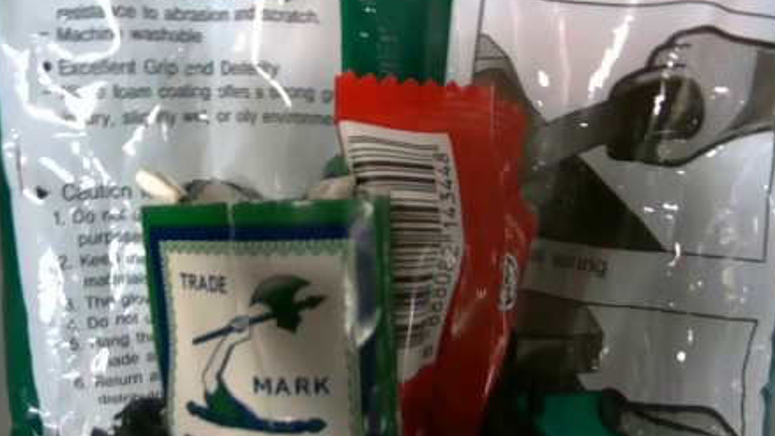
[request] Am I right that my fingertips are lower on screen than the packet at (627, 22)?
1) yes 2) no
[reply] 1)
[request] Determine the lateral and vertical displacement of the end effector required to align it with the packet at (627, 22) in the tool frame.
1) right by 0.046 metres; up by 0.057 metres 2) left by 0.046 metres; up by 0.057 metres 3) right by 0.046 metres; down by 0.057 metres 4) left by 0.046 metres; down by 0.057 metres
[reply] 1)
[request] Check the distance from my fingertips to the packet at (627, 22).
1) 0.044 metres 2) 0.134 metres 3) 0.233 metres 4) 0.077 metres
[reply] 4)
